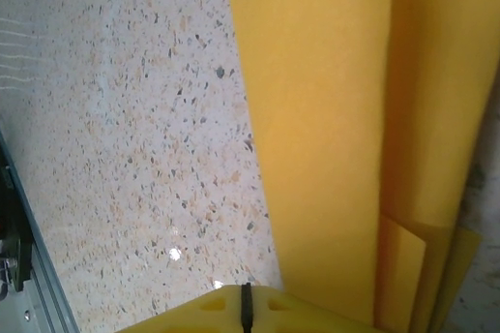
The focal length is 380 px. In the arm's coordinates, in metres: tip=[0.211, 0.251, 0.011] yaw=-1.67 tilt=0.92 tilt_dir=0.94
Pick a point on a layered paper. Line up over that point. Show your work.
Layered paper: at (338, 103)
Spot straight below the gripper: (272, 296)
Gap right in the picture ≈ 0.024 m
Gap up in the picture ≈ 0.047 m
Picture right, in the arm's axes = (cos(yaw), sin(yaw)) = (cos(-1.67), sin(-1.67)) = (-0.099, -0.995)
Picture up, in the arm's axes = (-sin(yaw), cos(yaw)) = (0.995, -0.099)
Move = gap right × picture right + gap up × picture up = 0.024 × (-0.099, -0.995) + 0.047 × (0.995, -0.099) = (0.044, -0.029) m
Goal = tip + move = (0.211, 0.251) + (0.044, -0.029) = (0.255, 0.222) m
Length of the move = √(0.044² + (-0.029)²) = 0.053 m
Lined up before the move (within 0.02 m)? 0.053 ≥ 0.02, so no
